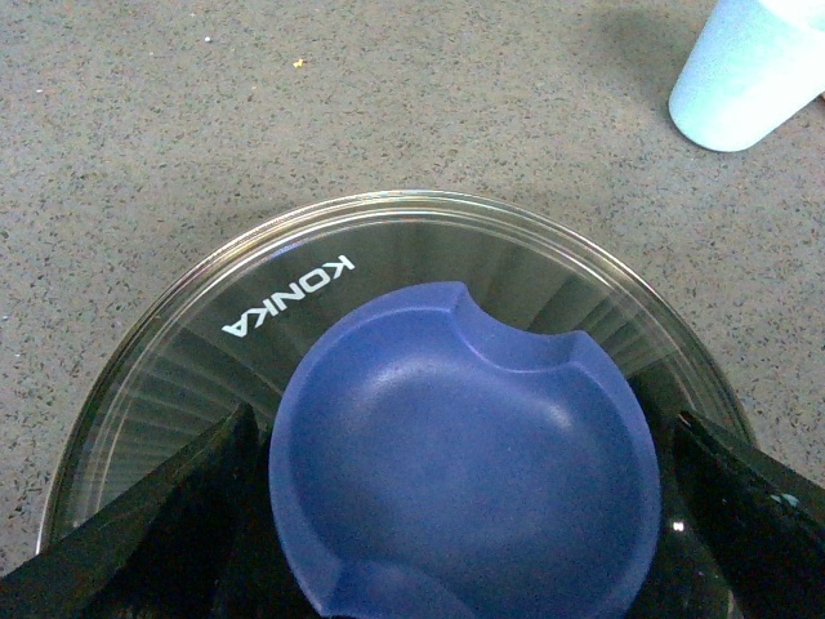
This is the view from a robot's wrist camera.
left or right from the fingertips to the cup at x=754, y=67 - Right.
TCP to the cup at x=754, y=67 along tool axis - 20.6 cm.
the cup at x=754, y=67 vertical alignment error from the gripper's centerline, hand camera - Up: 5.0 cm.
